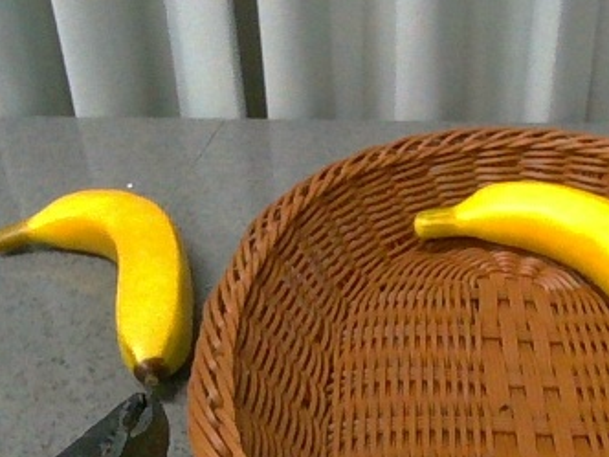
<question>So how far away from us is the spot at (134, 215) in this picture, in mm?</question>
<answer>421 millimetres</answer>
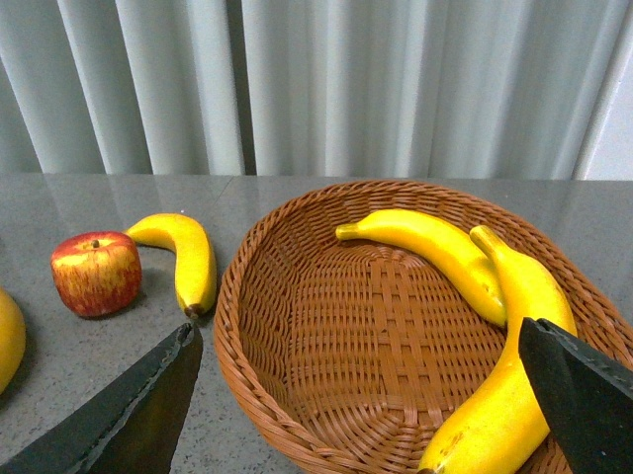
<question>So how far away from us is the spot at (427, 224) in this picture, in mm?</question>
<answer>383 millimetres</answer>
